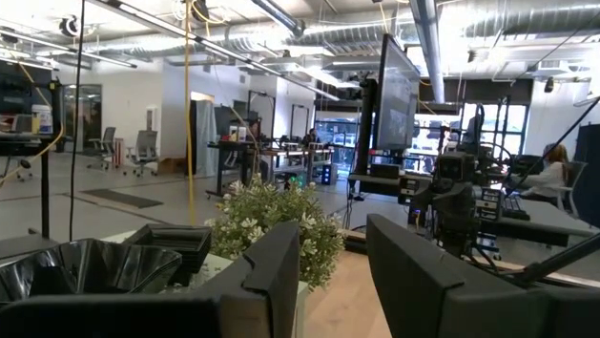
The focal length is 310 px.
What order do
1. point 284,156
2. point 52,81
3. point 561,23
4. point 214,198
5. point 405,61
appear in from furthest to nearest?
point 284,156
point 214,198
point 561,23
point 52,81
point 405,61

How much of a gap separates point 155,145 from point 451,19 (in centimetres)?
456.9

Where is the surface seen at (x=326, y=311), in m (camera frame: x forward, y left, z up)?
(0.493, -0.043, -0.229)

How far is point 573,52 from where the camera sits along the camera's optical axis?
12.398ft

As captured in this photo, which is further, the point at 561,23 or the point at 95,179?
the point at 95,179

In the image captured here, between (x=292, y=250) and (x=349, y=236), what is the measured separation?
31.57 inches

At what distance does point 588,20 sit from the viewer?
3.02 metres

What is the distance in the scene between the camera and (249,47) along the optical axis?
178.09 inches

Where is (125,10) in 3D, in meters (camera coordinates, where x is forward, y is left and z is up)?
(3.480, 1.977, 1.788)

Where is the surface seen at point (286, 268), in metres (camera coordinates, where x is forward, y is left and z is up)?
(0.076, 0.003, -0.024)

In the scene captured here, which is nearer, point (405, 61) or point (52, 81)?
point (405, 61)

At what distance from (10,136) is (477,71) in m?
5.17

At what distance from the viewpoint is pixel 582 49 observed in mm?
3735

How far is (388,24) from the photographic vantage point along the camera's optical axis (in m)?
3.69

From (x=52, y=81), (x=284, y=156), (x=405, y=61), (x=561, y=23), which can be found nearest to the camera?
(x=405, y=61)

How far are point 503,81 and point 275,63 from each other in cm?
344.4

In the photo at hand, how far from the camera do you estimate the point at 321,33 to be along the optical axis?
4004 millimetres

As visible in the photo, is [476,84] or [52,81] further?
[476,84]

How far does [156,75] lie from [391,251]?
5733mm

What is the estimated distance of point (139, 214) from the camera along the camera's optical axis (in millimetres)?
3402

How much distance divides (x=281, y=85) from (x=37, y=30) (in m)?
3.54

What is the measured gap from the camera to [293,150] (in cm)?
486.1

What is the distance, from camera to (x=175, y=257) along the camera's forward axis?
0.756 ft
